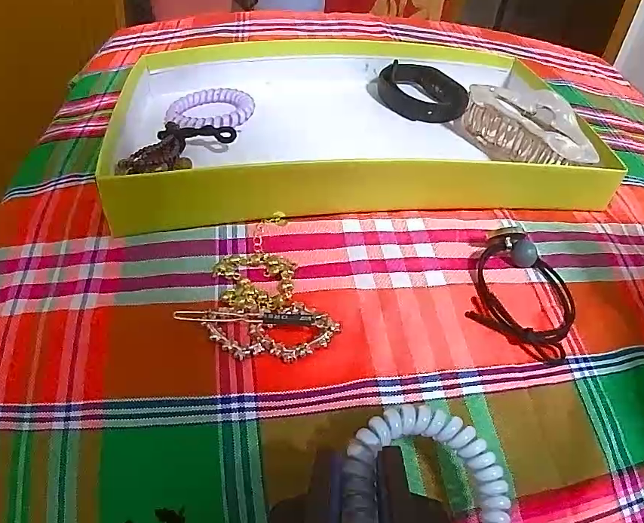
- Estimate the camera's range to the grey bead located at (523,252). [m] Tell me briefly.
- Looks like 0.201 meters.
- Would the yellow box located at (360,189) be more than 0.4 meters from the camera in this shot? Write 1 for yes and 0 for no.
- 0
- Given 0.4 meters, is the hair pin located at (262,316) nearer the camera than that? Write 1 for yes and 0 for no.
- 1
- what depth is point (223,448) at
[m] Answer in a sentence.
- It's about 0.142 meters away.
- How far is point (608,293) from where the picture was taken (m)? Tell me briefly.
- 0.202 meters or so.
